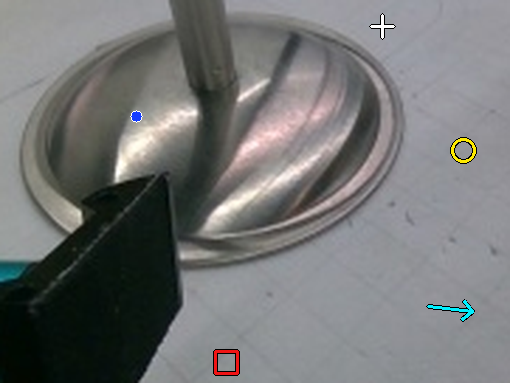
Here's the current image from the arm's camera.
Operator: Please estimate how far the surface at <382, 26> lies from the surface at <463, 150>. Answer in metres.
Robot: ~0.091 metres
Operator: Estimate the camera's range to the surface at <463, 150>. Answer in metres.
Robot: I'd say 0.229 metres.
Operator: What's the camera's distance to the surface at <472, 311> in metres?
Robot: Around 0.182 metres.
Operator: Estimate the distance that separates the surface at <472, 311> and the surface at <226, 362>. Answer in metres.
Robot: 0.075 metres
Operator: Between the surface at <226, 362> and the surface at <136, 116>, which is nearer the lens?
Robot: The nearer one is the surface at <226, 362>.
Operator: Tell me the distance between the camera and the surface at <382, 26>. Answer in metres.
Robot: That's 0.291 metres.
